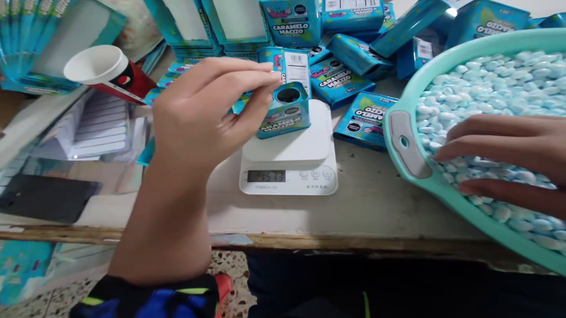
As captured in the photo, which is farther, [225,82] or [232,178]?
[232,178]

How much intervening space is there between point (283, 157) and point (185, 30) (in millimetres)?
366

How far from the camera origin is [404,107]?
21.2 cm

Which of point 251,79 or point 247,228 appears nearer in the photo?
point 251,79

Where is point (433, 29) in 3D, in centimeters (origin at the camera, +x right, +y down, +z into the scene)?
(24.1, -27.2, 31.1)

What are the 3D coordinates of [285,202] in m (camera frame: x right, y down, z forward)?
(0.004, 0.076, 0.314)

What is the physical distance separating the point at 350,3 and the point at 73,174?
0.624 meters

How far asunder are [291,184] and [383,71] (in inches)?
10.52

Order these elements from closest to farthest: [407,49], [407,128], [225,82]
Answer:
1. [225,82]
2. [407,128]
3. [407,49]

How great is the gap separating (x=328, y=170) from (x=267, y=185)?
8.7cm

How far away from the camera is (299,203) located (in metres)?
0.312

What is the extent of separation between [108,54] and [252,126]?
0.297 m

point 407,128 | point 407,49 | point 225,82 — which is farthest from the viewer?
point 407,49

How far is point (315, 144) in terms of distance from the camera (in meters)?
0.297

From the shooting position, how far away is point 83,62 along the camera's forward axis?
0.281 metres

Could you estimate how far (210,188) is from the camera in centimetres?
33.1

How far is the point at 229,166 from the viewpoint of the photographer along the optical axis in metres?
0.333

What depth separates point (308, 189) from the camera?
0.294 meters

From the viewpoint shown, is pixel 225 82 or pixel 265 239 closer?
pixel 225 82

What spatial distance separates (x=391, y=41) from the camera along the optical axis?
27.8 cm

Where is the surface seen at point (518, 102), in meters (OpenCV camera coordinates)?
(0.234, -0.075, 0.211)

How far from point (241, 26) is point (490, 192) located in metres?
0.429

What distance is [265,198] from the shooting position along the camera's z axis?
31.8 cm
